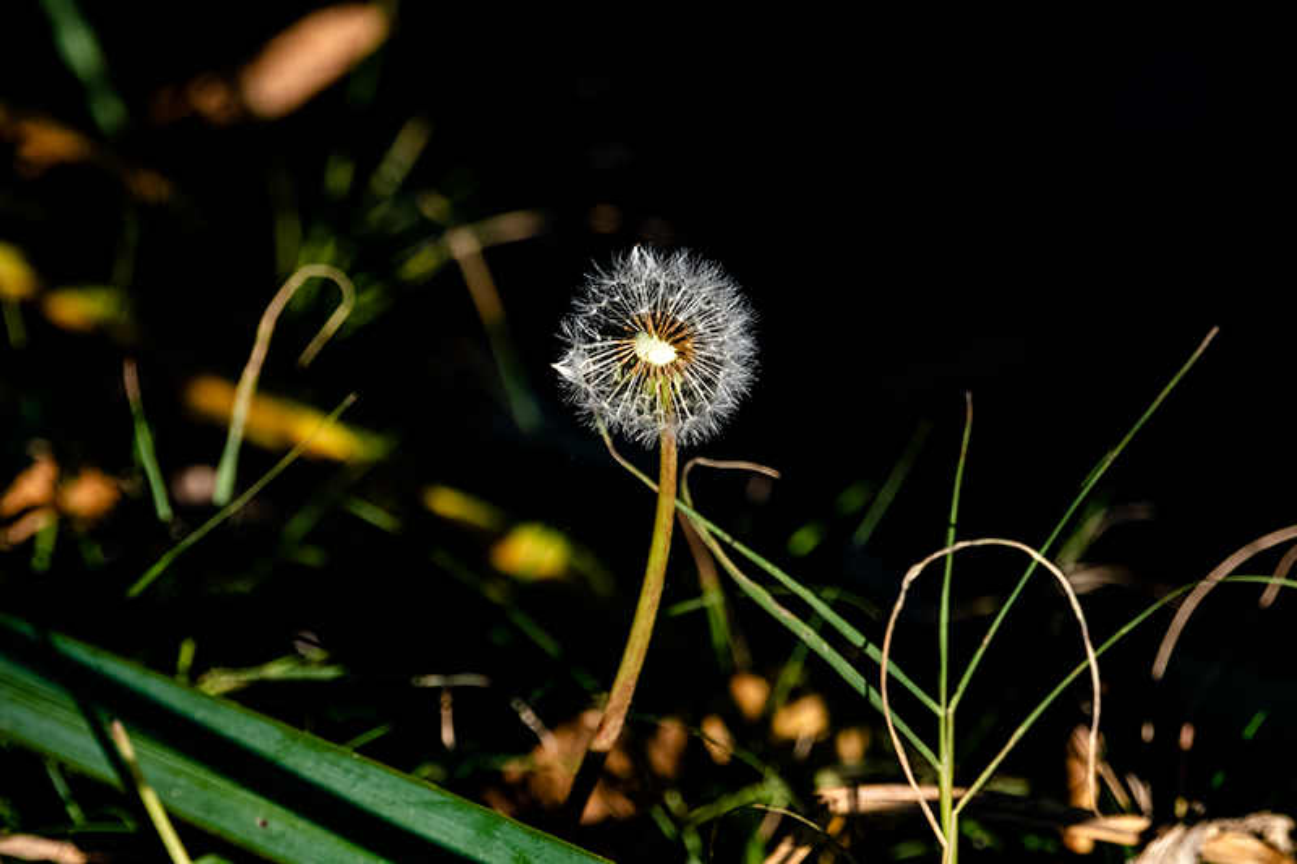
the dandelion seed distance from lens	15.8 cm
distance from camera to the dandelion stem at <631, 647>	16.7 cm
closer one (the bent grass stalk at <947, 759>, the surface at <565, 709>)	The bent grass stalk at <947, 759>
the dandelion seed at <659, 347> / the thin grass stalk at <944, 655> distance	8.5 cm
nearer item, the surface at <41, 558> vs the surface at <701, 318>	The surface at <701, 318>
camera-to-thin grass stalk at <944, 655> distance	17.5 cm
